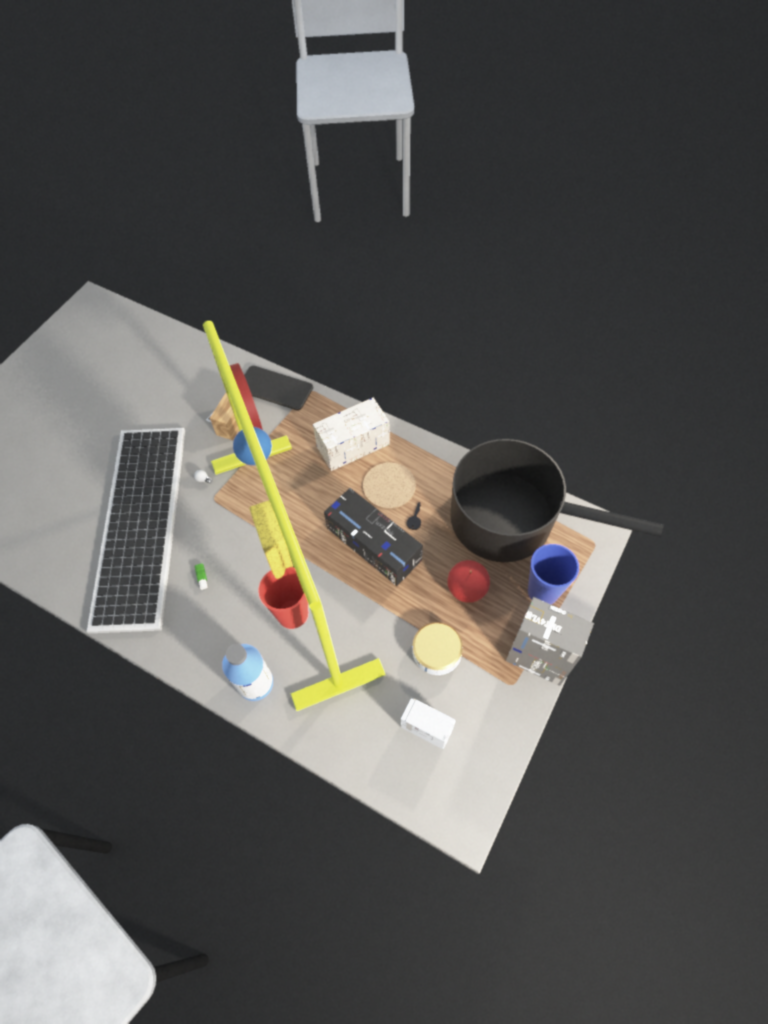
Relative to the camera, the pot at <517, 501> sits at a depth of 1.36 m.
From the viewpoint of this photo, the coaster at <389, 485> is 1.39 m away.
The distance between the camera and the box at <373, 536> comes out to 1.26 m.
